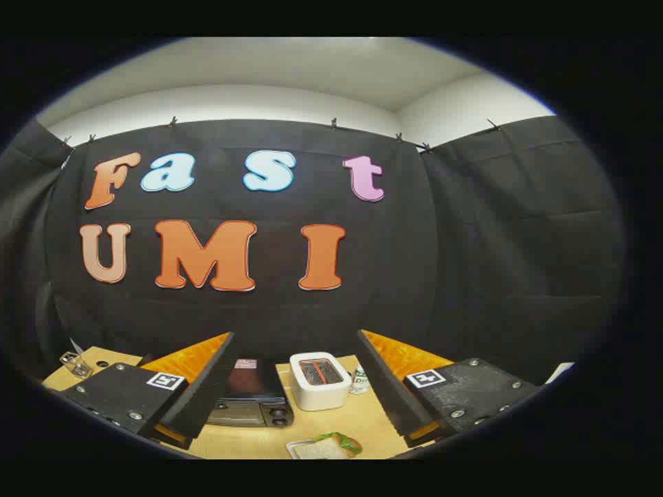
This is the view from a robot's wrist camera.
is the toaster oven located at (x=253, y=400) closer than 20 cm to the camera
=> No
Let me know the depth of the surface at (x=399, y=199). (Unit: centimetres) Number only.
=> 105
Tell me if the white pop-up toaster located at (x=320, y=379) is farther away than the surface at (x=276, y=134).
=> No
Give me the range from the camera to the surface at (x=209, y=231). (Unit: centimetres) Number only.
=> 75
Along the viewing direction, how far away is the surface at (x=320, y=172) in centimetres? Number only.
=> 93
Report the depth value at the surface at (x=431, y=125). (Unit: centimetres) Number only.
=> 190
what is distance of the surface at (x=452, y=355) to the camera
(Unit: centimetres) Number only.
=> 83
